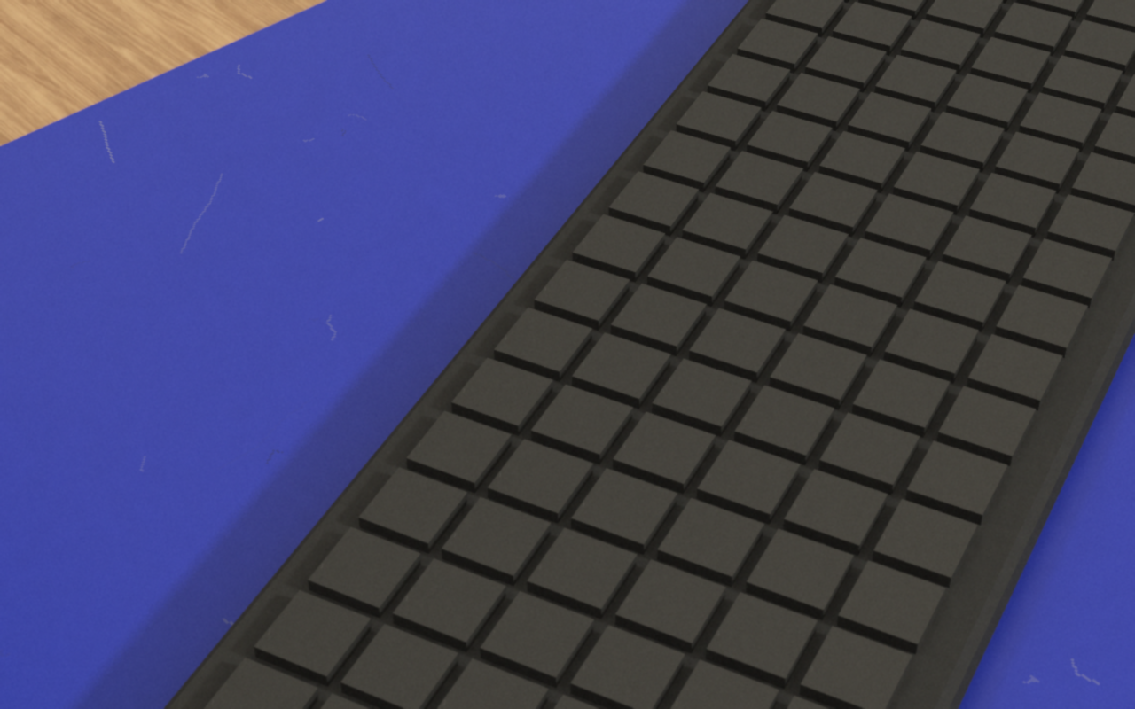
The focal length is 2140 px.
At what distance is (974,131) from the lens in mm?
526

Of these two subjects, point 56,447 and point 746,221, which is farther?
point 746,221

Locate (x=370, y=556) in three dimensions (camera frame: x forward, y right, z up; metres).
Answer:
(0.419, -0.039, -0.040)

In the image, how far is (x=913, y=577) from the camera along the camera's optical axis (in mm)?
415

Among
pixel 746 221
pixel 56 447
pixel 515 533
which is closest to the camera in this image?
pixel 515 533

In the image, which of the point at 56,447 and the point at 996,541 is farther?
the point at 56,447

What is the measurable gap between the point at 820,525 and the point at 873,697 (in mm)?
44

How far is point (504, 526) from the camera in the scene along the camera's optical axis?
425 millimetres

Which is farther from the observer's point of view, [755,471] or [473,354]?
[473,354]

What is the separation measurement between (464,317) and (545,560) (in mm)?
97

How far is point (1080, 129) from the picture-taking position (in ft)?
1.729

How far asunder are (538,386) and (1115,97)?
18.4 cm

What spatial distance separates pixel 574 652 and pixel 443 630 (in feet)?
0.082

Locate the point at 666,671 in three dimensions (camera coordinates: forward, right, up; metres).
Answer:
(0.397, 0.018, -0.059)

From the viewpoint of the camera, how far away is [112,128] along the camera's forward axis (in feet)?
1.825

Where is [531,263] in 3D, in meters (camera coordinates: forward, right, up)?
(0.495, -0.008, 0.021)

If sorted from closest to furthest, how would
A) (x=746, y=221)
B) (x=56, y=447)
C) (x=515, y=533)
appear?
(x=515, y=533) < (x=56, y=447) < (x=746, y=221)

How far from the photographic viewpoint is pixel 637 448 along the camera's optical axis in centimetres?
44.2

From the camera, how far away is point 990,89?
1.771 feet

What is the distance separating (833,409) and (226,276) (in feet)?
0.501

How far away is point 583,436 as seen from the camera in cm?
44.4

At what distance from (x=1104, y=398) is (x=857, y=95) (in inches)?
4.26

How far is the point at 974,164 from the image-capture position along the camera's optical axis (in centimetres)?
51.8
